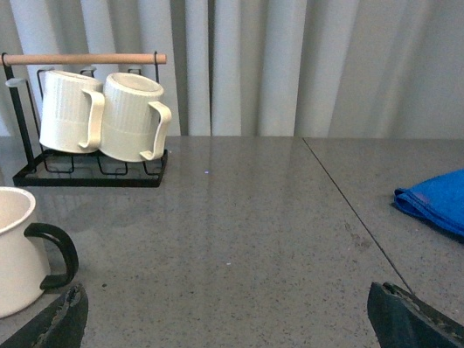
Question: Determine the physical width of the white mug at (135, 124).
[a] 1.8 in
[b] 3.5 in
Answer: [b]

